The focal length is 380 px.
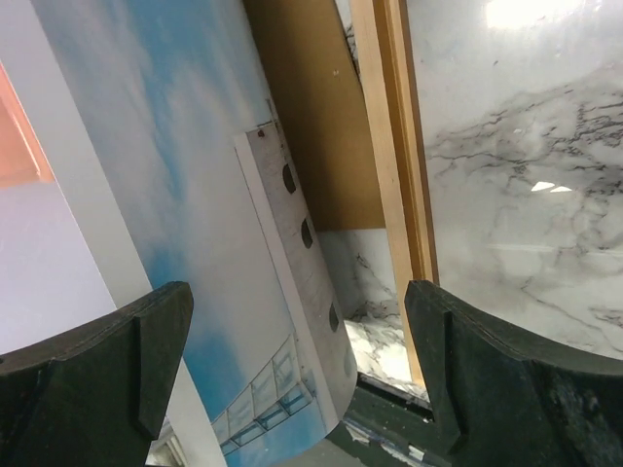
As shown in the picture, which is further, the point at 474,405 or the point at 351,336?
the point at 351,336

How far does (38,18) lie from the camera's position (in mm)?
123

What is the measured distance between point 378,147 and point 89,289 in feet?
2.530

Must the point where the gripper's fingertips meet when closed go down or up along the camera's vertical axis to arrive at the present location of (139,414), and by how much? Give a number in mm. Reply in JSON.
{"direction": "down", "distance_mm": 28}

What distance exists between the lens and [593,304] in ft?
0.590

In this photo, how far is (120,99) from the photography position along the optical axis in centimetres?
14.1

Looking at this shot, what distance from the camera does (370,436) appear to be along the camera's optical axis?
1.308 ft

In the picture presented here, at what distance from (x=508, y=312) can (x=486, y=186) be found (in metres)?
0.076

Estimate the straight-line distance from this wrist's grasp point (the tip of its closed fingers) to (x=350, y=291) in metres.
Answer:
0.176

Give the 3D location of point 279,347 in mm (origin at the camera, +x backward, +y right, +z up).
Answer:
(-206, -18, -60)

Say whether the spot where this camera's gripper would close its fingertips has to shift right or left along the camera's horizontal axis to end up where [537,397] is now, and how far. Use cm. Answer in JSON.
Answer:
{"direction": "right", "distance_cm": 4.3}

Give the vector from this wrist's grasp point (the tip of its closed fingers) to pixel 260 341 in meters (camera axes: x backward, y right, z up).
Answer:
(-0.046, -0.021, -0.034)

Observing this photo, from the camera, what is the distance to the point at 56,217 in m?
0.730

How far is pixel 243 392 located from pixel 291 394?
0.117 feet

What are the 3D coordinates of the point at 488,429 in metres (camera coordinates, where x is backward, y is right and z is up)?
(-0.081, 0.037, -0.041)

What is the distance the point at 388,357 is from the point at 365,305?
4.9cm

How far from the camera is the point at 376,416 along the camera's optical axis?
1.235 ft

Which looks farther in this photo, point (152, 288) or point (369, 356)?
point (369, 356)

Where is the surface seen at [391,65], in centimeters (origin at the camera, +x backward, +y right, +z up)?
(-19.3, 3.9, 8.6)

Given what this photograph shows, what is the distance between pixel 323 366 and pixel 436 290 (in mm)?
131

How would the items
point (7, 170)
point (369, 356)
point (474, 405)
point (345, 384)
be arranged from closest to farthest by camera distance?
point (474, 405), point (345, 384), point (369, 356), point (7, 170)

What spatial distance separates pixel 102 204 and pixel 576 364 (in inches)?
5.57

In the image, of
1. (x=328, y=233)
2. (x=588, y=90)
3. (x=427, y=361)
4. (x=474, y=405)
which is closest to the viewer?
(x=474, y=405)

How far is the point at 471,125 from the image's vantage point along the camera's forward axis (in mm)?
187

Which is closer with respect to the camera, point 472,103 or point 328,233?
point 472,103

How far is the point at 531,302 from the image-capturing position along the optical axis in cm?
20.3

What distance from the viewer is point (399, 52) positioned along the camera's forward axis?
0.190 m
